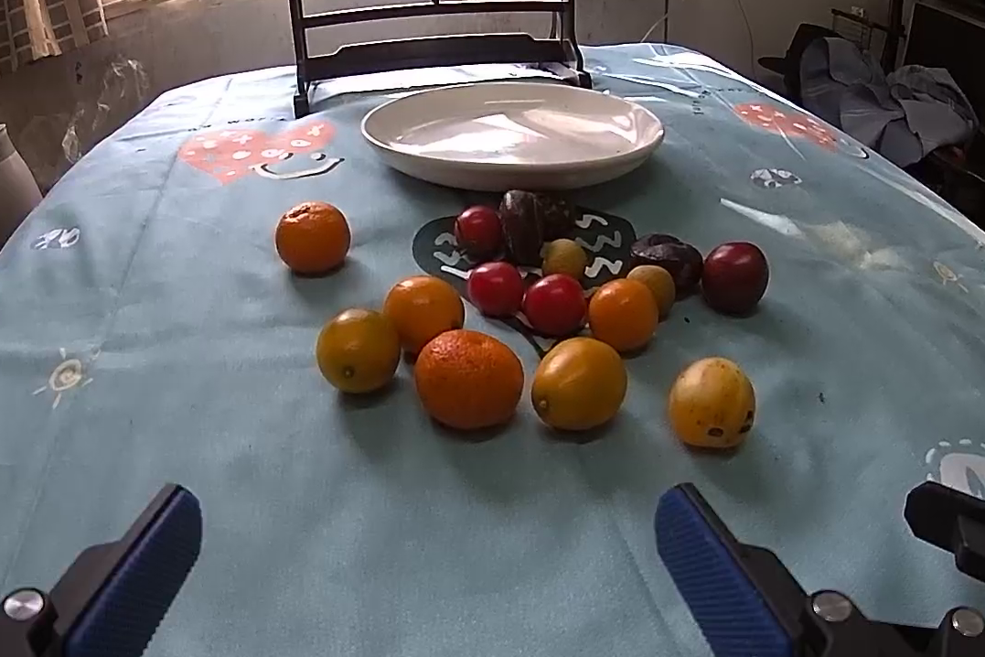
- When shrinking the frame from the left edge only, which survives the crop longest, the lone orange located at (313,237) or the spotted yellow fruit located at (712,402)?
- the spotted yellow fruit
- In an unmirrored copy of the camera image, which side of the lone orange located at (313,237) would the spotted yellow fruit located at (712,402) appear on: right or left?
- right
- If the image were flipped top to bottom before planning, on which side, right or left, would the dark red plum appear?
- right
- If you convert top-origin pixel y to y-up coordinates using y' = height - y, which has the larger y', the spotted yellow fruit located at (712,402) or the white jug?
- the white jug
- If the image is rotated 180 degrees, which side of the white jug does the dark red plum end up on: right or left?
- left
- If you cropped rows off the top of the photo one at a time, which of the white jug or the dark red plum would disappear first?
- the white jug
